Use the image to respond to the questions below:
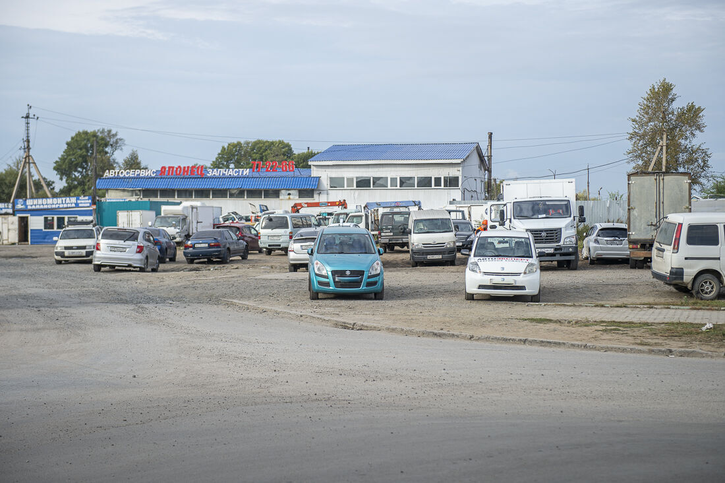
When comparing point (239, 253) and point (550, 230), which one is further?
point (239, 253)

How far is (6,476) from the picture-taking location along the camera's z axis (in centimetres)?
516

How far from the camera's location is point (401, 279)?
2381cm

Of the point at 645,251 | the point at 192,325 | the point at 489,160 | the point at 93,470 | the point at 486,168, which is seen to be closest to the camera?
the point at 93,470

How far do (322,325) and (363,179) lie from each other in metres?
53.0

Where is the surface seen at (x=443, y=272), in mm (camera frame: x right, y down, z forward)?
(3086, 1162, 27062)

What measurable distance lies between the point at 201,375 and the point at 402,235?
2941 centimetres

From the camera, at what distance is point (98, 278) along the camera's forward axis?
80.1 feet

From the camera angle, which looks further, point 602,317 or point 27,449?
point 602,317

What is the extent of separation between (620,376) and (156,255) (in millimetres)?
23009

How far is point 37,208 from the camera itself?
199 feet

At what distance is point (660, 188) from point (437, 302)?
12.3m

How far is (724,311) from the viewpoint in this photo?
14.5 meters

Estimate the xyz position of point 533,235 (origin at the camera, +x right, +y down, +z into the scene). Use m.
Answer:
(6.11, -0.22, 25.50)

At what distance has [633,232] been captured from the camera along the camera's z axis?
25062 millimetres

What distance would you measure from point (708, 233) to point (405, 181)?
4857 centimetres

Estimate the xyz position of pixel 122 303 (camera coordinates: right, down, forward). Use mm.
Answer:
(-5764, 1483, 17172)

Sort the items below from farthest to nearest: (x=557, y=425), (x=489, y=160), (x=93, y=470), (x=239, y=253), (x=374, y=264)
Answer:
(x=489, y=160)
(x=239, y=253)
(x=374, y=264)
(x=557, y=425)
(x=93, y=470)

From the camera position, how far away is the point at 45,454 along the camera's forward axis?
5656 millimetres

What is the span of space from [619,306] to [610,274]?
8.99m

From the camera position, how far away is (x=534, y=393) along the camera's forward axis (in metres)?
7.62

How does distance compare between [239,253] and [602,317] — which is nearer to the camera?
[602,317]

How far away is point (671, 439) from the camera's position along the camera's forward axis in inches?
231
